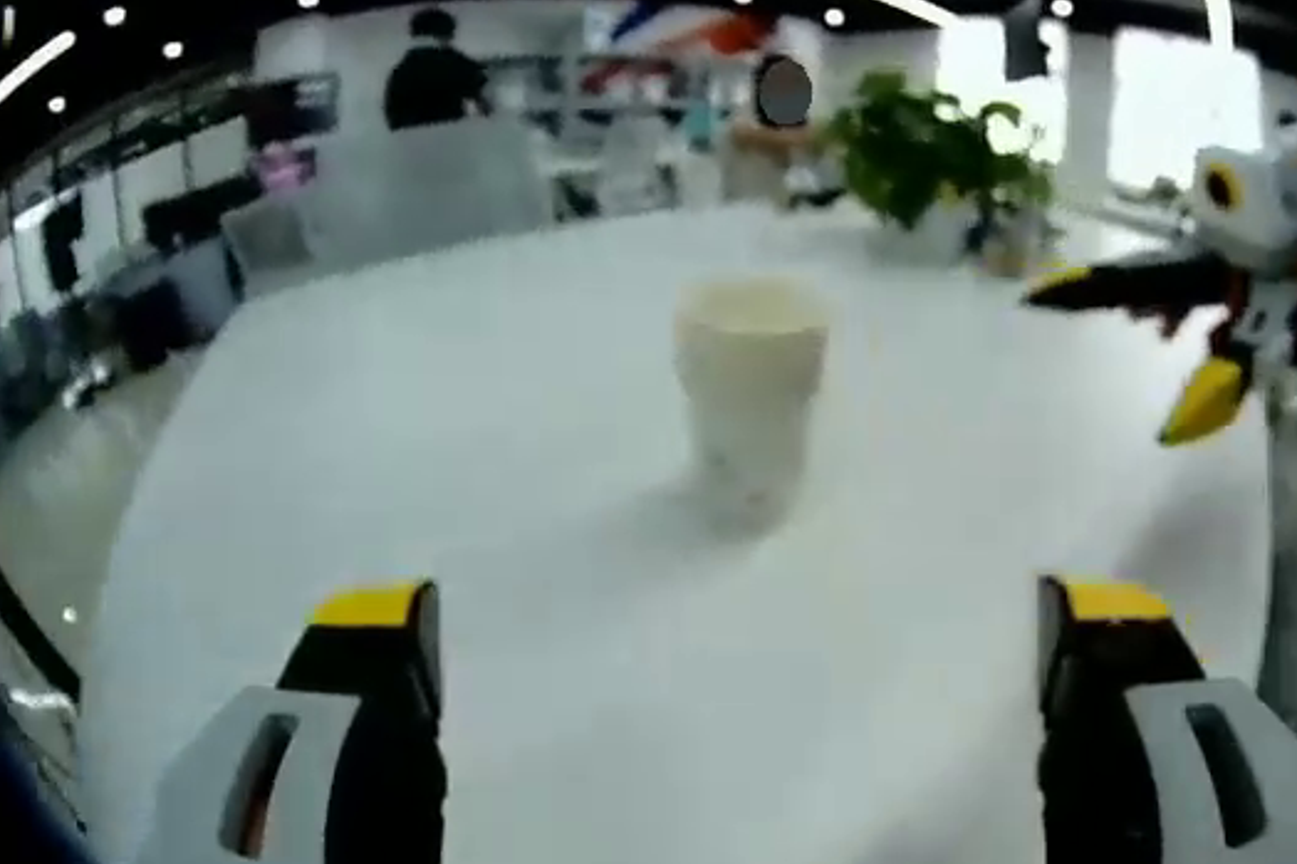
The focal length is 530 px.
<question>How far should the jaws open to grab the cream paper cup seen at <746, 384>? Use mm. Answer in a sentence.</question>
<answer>The cream paper cup seen at <746, 384> has a width of 56 millimetres.</answer>
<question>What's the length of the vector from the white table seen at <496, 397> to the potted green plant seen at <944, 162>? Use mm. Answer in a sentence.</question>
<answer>Measured point to point, the white table seen at <496, 397> and the potted green plant seen at <944, 162> are 666 millimetres apart.</answer>
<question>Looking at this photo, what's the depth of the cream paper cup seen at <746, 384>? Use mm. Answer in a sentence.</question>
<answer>The cream paper cup seen at <746, 384> has a depth from the camera of 224 millimetres.</answer>
